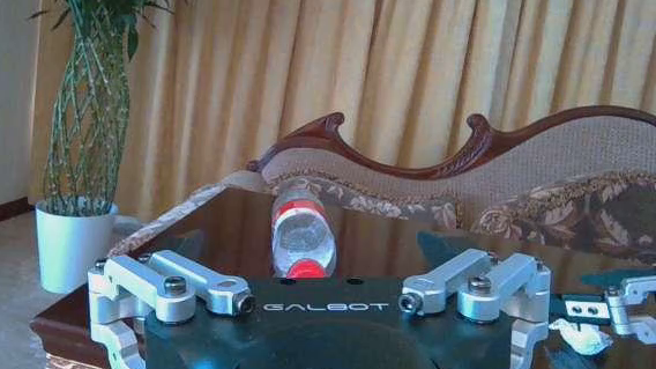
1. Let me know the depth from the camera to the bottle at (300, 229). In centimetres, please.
approx. 44.7 centimetres
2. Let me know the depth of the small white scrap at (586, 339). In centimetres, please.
approx. 38.3 centimetres
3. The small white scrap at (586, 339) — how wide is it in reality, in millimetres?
approx. 23 millimetres
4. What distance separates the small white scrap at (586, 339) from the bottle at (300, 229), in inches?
approx. 10.3 inches
